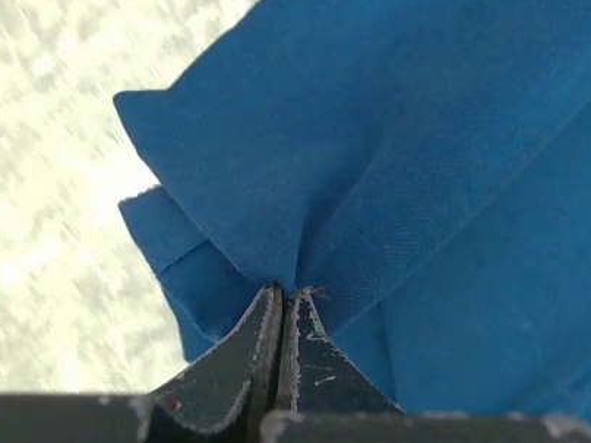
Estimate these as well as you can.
<question>What's the camera depth reading for the cloth seen at 489,144 in centimeters?</question>
<answer>18.3 cm</answer>
<question>Camera-to-surface at 405,41 range in centimeters?</question>
<answer>23.0 cm</answer>
<question>Estimate depth: the surface at 103,25. (Unit: centimeters)</question>
<answer>23.7 cm</answer>
<question>Please determine how far apart the cloth seen at 489,144 and the surface at 417,193 are. (Unit: centimeters)</question>
<answer>3.0 cm</answer>
<question>Report the depth value at the surface at 451,399. (Unit: centimeters)</question>
<answer>25.7 cm</answer>
<question>The surface at 239,187 to the surface at 451,399, how far in centimeters?</question>
<answer>13.9 cm</answer>
<question>Ranking the surface at 307,163 and the surface at 69,335 by distance from the camera, which comes out farther?</question>
<answer>the surface at 69,335</answer>
